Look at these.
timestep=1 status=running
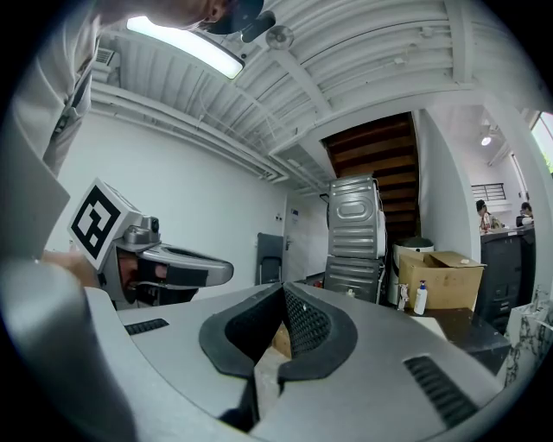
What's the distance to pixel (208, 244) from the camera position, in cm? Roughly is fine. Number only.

170

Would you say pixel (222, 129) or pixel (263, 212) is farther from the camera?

pixel (263, 212)

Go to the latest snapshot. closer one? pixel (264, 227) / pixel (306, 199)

pixel (264, 227)

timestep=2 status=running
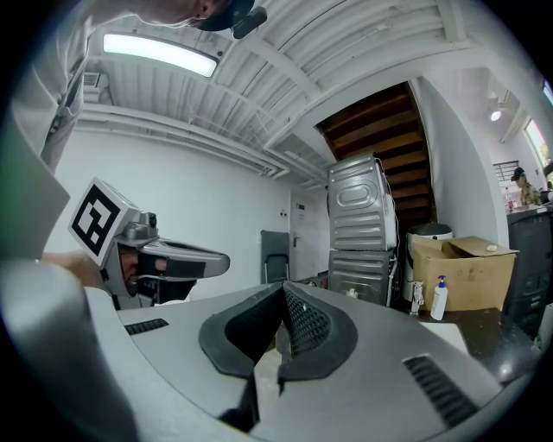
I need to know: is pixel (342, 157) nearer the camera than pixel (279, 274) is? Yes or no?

yes

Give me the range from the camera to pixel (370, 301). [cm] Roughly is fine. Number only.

77

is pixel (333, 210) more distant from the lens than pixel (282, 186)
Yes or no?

no

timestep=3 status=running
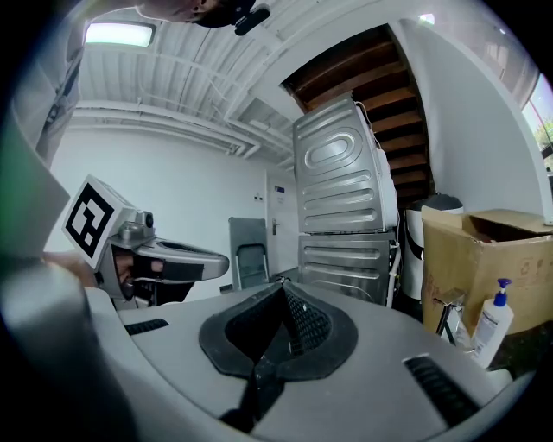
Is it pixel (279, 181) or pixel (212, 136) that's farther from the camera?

pixel (279, 181)

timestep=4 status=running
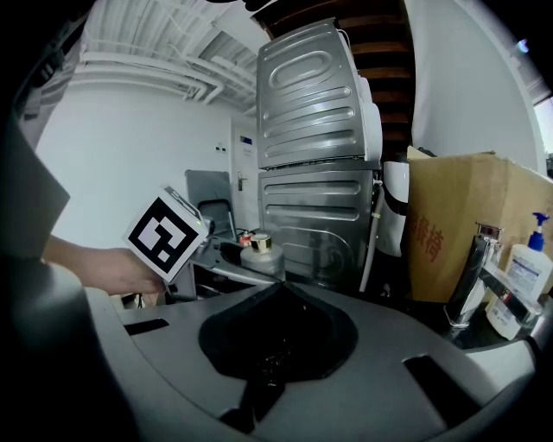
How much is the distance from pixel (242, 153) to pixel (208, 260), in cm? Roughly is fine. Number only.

243

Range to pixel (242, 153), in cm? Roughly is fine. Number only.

213

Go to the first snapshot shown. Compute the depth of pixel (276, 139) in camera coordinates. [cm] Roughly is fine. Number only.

187

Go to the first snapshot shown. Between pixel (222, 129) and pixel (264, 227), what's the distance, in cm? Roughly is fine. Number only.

185

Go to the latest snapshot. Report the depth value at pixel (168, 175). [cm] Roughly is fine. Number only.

122

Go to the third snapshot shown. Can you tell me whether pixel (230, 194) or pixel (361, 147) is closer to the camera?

pixel (361, 147)

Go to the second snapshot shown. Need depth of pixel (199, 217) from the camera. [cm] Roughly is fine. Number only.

166

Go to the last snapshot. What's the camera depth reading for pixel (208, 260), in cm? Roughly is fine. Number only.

12

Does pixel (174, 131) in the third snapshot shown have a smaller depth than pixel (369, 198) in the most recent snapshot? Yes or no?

no

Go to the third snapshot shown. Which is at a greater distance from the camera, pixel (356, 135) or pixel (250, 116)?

pixel (250, 116)

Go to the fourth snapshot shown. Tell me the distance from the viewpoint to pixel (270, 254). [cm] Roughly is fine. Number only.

17

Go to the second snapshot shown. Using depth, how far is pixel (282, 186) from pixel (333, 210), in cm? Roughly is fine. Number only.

182

